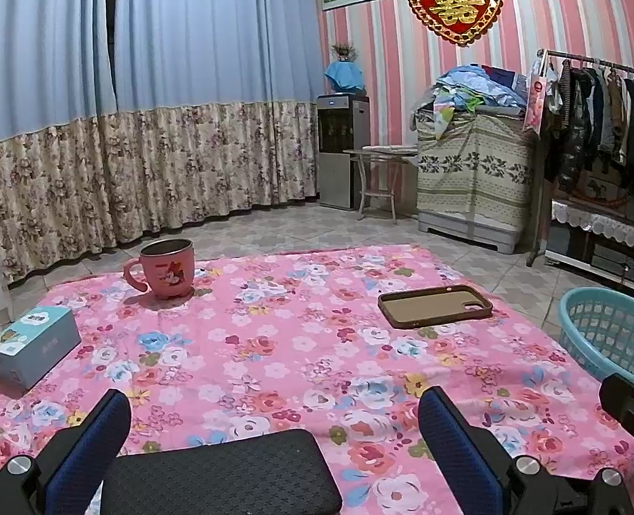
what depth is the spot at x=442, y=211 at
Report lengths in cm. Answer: Close to 228.9 centimeters.
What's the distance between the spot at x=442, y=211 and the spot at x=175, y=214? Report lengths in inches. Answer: 75.3 inches or so.
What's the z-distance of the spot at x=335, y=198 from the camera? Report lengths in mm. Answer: I'd estimate 3141 millimeters.
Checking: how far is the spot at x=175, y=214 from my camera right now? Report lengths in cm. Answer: Approximately 246.6 centimeters.
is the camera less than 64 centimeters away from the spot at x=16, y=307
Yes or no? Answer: no
